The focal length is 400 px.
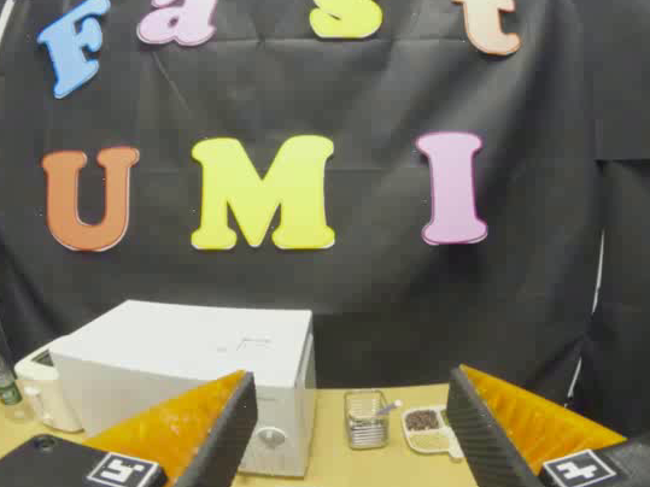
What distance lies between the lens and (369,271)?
936 millimetres

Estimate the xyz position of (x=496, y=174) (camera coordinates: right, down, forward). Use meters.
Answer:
(0.426, -0.193, 0.888)

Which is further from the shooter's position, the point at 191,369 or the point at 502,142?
the point at 502,142

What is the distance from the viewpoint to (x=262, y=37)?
0.871 m

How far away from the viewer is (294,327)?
0.662 metres

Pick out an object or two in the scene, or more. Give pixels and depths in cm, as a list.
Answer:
- white microwave [188, 359]: 52.5 cm

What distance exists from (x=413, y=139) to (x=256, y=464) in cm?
84.5

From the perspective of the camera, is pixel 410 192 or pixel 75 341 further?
pixel 410 192

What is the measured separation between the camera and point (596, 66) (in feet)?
2.559

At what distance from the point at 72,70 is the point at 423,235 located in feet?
3.606

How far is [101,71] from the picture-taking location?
33.48 inches

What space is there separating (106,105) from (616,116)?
4.459ft

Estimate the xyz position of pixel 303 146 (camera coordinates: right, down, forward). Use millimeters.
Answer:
(-54, -267, 918)

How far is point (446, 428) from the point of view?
25.33 inches

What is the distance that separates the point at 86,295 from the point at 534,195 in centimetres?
125.1

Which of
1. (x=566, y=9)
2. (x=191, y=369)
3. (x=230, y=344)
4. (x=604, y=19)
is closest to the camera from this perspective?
(x=191, y=369)

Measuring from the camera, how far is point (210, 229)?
94.5cm

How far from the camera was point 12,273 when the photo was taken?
2.935 ft
